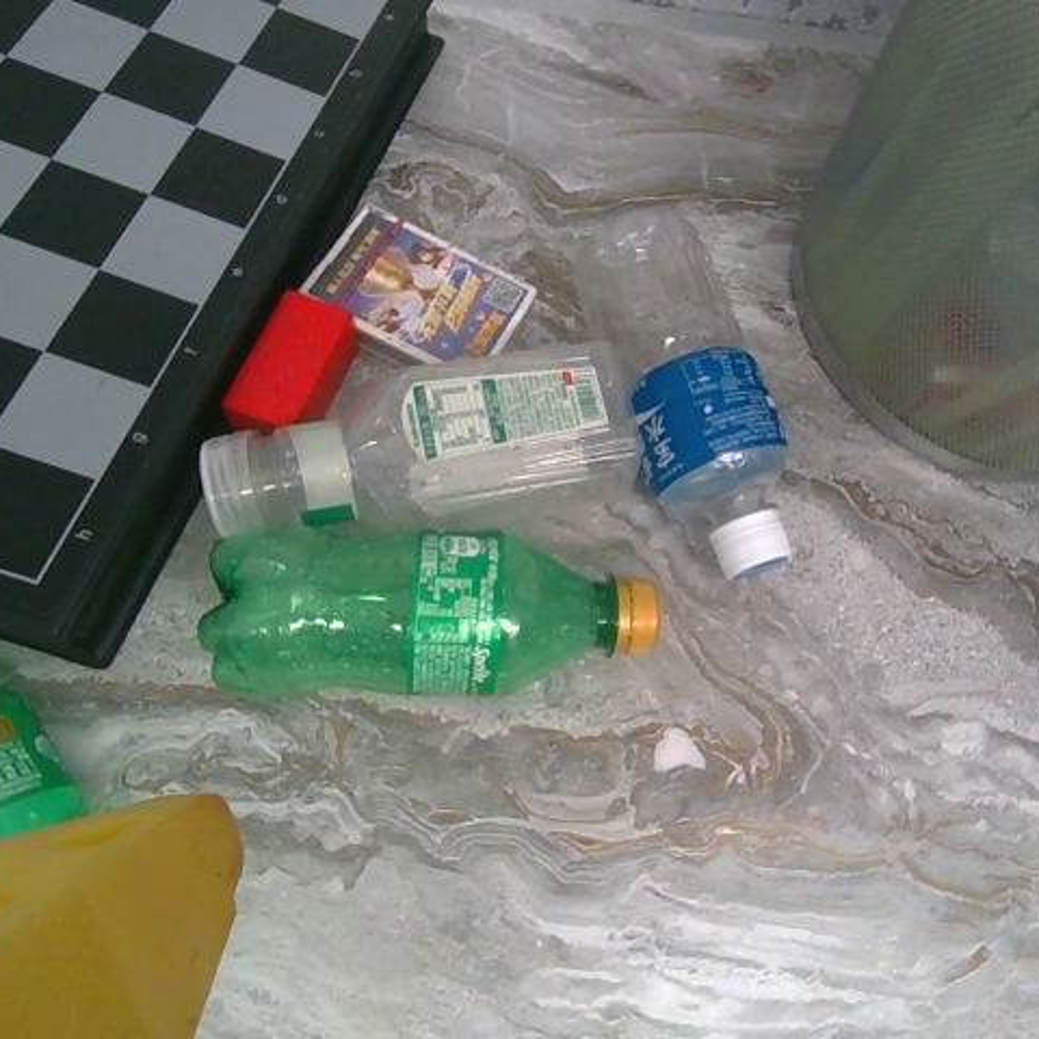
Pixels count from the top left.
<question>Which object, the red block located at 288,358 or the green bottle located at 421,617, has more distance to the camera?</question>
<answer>red block</answer>
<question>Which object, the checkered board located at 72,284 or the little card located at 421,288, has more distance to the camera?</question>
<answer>little card</answer>
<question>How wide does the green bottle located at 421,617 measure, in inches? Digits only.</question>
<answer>2.3</answer>
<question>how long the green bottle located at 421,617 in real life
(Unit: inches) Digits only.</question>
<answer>6.2</answer>
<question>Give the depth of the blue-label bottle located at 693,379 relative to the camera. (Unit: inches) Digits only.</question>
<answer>13.5</answer>
